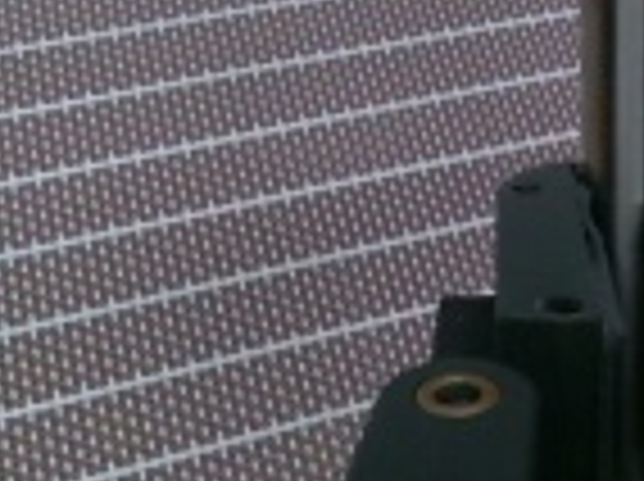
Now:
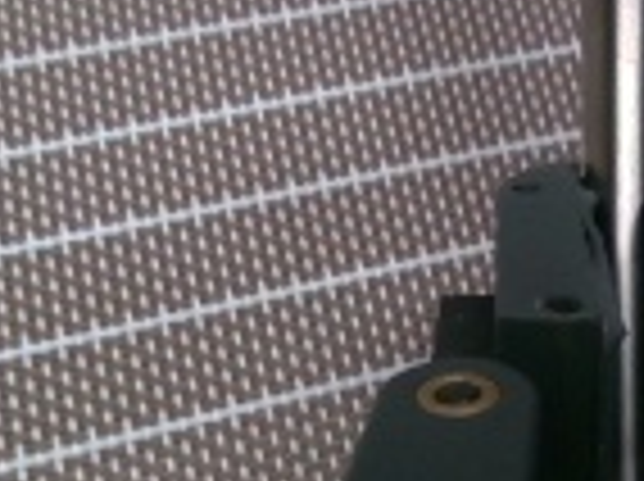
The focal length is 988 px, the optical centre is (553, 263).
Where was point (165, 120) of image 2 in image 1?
[139, 223]
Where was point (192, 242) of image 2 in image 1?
[162, 320]
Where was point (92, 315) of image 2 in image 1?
[83, 380]
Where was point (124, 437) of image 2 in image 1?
[109, 475]
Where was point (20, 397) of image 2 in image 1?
[26, 444]
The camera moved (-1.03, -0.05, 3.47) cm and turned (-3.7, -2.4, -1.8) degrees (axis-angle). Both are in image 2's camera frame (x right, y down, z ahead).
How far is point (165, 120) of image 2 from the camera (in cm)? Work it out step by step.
Same point in image 1: (139, 223)
Lens distortion: small
Corrected for the turn = (139, 223) rotated by (3.7, 2.4, 1.8) degrees = (187, 148)
Disparity in y = 148 − 120 = 28 px
Pixels from centre = 148 − 263 = -115 px
Depth = (focal length × move down − pixels from centre × move ahead) ÷ disparity = (988 × (-0.05) − (-115) × 3.47) ÷ 28 = (-49.4 − (-399.05)) ÷ 28 = 349.65 ÷ 28 = 12.5 cm
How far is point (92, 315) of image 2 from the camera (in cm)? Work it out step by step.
Same point in image 1: (83, 380)
Lens distortion: small
Corrected for the turn = (83, 380) rotated by (3.7, 2.4, 1.8) degrees = (133, 300)
Disparity in x = 133 − 92 = 41 px
Pixels from centre = 133 − 553 = -420 px
Depth = (focal length × move right − pixels from centre × move ahead) ÷ disparity = (988 × (-1.03) − (-420) × 3.47) ÷ 41 = (-1017.64 − (-1457.4)) ÷ 41 = 439.76 ÷ 41 = 10.7 cm
